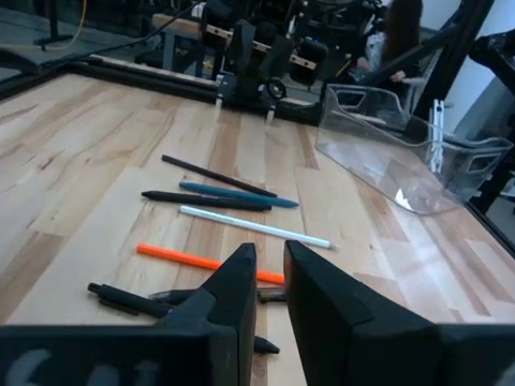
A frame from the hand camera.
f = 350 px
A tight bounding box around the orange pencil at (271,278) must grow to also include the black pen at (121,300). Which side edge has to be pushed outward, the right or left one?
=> Left.
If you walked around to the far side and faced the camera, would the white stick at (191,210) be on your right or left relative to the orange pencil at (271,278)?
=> Right.
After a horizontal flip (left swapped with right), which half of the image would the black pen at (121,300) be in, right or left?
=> Right.
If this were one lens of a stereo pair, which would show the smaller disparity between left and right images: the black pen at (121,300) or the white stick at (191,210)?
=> The white stick.
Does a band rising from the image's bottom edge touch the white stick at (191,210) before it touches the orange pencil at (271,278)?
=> No.
